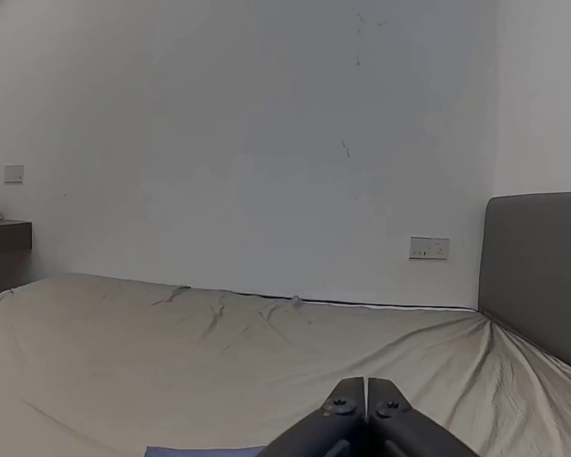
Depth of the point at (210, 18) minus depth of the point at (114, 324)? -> The range offset of the point at (210, 18) beyond the point at (114, 324) is 17.2 inches.
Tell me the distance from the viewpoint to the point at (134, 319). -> In camera coordinates, the point at (134, 319) has a depth of 42.4 inches.
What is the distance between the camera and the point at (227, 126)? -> From the look of it, the point at (227, 126) is 57.6 inches from the camera.
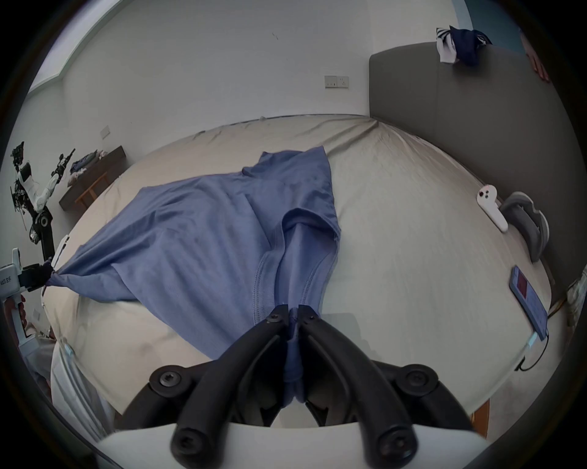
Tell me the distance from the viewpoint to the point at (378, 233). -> In camera coordinates, the point at (378, 233) has a depth of 8.8 inches.
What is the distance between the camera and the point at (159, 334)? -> From the look of it, the point at (159, 334) is 5.9 inches from the camera.
